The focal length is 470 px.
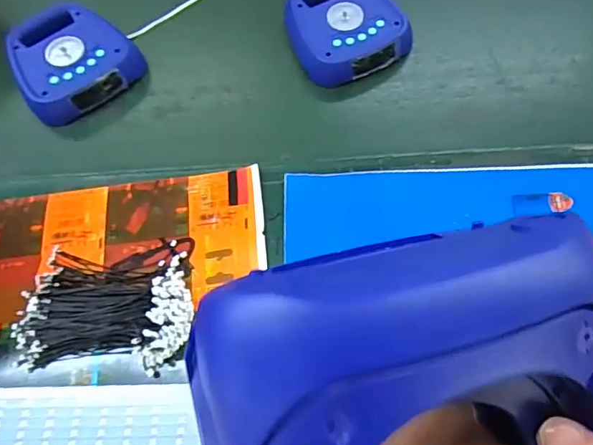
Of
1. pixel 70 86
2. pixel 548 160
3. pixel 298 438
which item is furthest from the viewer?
pixel 70 86

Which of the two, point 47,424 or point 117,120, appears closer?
point 47,424

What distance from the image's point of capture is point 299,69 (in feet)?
2.183

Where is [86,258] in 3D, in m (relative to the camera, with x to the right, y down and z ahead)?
(-0.245, 0.041, 0.581)

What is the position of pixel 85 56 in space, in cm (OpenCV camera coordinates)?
(-28.2, -22.4, 65.7)

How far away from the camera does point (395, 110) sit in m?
0.611

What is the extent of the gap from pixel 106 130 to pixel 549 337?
2.054ft

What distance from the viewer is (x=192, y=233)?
0.583m

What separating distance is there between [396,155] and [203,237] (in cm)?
26.0

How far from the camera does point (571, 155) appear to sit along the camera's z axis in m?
0.566

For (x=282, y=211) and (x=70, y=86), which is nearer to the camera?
(x=282, y=211)

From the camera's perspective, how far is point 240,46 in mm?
695

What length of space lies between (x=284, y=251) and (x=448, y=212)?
8.04 inches

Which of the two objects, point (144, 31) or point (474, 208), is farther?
point (144, 31)

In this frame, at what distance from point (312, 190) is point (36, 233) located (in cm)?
33.7

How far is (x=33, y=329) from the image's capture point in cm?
52.6

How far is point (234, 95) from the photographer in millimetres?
655

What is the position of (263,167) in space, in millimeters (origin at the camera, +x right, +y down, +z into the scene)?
(-41, -71, 602)

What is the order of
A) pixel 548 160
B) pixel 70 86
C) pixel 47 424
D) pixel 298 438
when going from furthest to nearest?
pixel 70 86
pixel 548 160
pixel 47 424
pixel 298 438

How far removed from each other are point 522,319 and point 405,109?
1.621 ft

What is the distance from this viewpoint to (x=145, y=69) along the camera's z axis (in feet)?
2.245

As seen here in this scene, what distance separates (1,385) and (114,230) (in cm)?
19.8

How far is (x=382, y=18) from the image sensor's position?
640 millimetres
